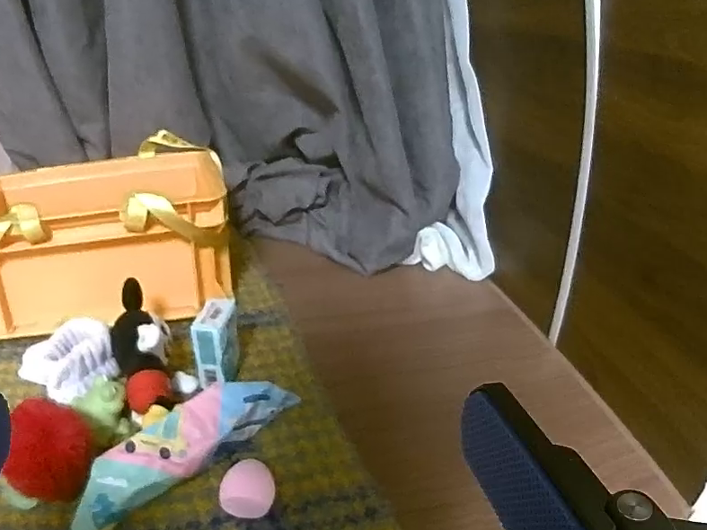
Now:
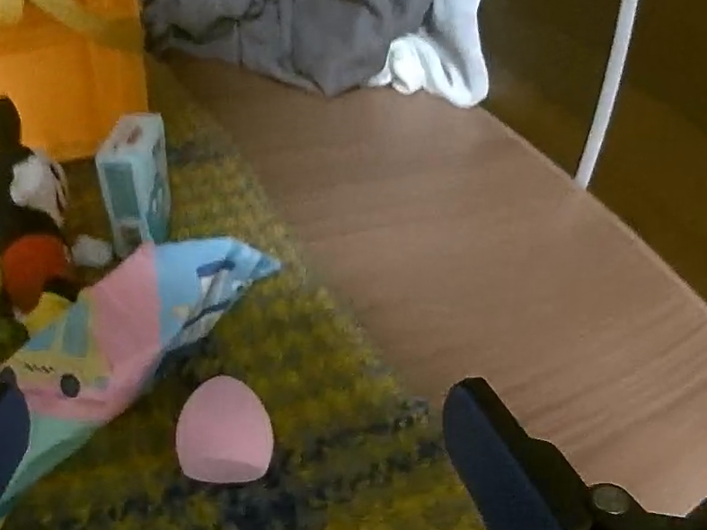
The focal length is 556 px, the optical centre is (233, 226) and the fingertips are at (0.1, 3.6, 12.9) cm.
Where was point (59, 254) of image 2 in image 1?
[164, 382]
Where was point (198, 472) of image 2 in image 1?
[230, 510]
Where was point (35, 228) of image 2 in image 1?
[150, 366]
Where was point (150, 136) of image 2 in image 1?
[226, 314]
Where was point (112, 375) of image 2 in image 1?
[189, 450]
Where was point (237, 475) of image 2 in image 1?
[251, 514]
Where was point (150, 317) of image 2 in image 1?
[215, 422]
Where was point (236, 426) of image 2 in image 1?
[254, 487]
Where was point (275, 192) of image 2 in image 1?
[312, 350]
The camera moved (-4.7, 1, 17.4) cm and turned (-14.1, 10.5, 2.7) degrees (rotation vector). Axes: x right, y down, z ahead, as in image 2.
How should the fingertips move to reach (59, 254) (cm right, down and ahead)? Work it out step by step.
Match in image 1: (164, 382)
Lens distortion: small
With the camera's turn undone = (164, 382) rotated by (14.1, -10.5, -2.7) degrees = (66, 250)
Disparity in x = 66 - 59 = 7 px, too small to triangulate
Depth: about 27.0 cm
Right of the camera: about -8.8 cm
Down from the camera: about 1.4 cm
From the fingertips = (right, down, depth) - fingertips = (-8.8, 1.4, 27.0) - (0.1, 3.6, 12.9) = (-8.9, -2.2, 14.1) cm
Between the fingers? no
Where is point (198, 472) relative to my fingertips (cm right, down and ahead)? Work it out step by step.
Match in image 1: (230, 510)
Lens distortion: too large to triangulate
Depth: about 19.7 cm
Right of the camera: about -1.3 cm
Down from the camera: about 9.4 cm
From the fingertips = (right, down, depth) - fingertips = (-1.3, 9.4, 19.7) - (0.1, 3.6, 12.9) = (-1.4, 5.8, 6.8) cm
Between the fingers? no
